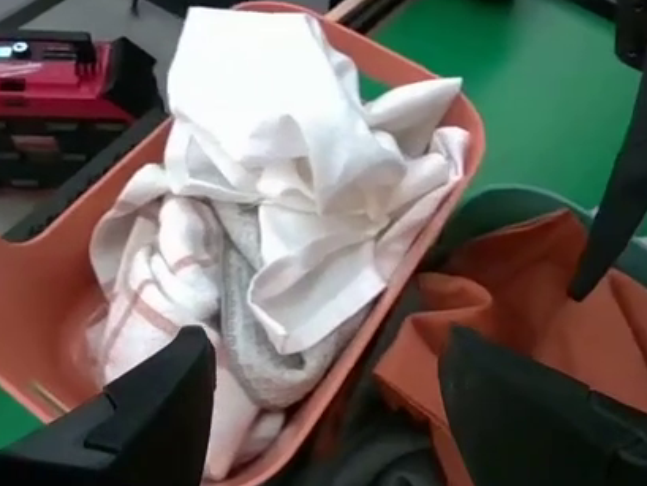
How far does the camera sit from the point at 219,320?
0.26 meters

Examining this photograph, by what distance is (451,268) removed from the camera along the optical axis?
0.30 metres

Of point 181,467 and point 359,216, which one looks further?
point 359,216

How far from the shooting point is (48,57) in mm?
1051

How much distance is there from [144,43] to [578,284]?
1.83 metres

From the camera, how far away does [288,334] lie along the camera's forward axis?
0.786 ft

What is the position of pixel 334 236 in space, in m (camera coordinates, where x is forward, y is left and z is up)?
(0.268, -0.005, 0.003)

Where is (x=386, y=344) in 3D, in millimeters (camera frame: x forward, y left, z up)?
(252, -30, -50)

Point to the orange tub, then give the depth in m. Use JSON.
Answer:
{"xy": [7, 292], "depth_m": 0.258}

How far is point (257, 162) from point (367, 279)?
3.37 inches

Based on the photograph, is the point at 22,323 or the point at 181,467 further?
the point at 22,323

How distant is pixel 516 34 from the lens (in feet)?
1.81

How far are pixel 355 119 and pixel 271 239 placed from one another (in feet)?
0.24

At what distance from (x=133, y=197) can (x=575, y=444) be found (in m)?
0.28

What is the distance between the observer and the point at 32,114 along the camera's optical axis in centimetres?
105.1

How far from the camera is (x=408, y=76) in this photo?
1.044 feet

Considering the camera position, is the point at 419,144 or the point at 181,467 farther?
the point at 419,144

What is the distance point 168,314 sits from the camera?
250 millimetres
